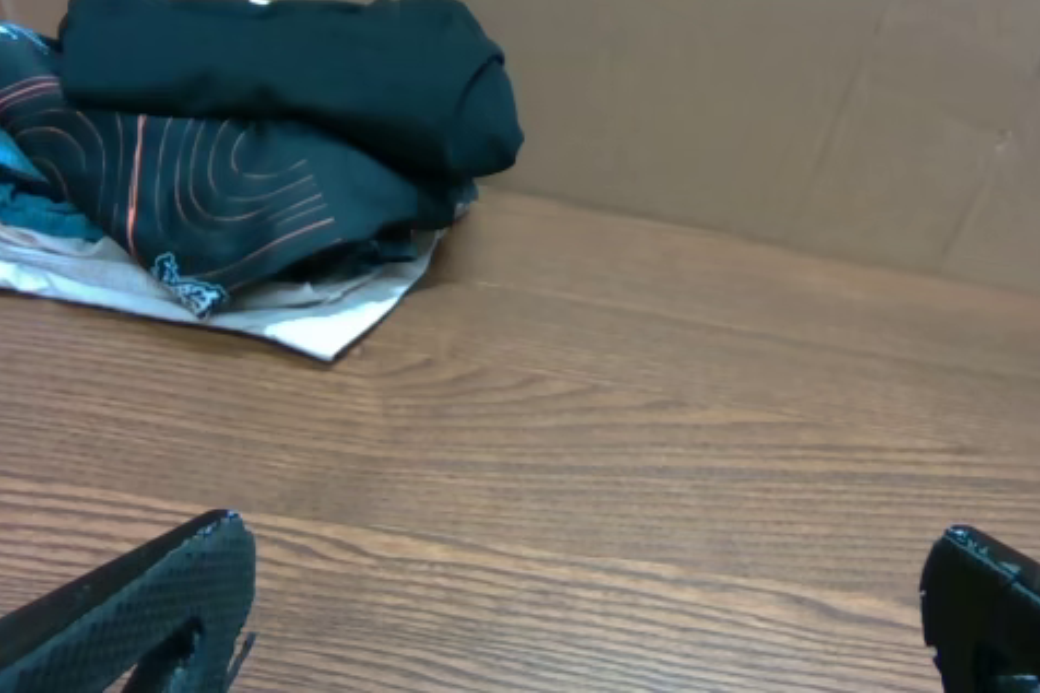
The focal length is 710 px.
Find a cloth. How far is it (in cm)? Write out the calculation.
Position in the image: (381, 71)
Endpoints: (67, 13), (512, 103)
Size in pixels = √((512 − 67)² + (103 − 13)²) = 454 px
Actual size ≈ 23.7 cm
Distance = focal length × actual size ÷ size in pixels = 710 × 23.7 ÷ 454 = 37.1 cm
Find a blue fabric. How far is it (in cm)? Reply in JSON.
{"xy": [3, 186], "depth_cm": 34.7}
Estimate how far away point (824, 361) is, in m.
0.483
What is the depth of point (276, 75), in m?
0.357
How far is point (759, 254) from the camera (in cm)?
61.2
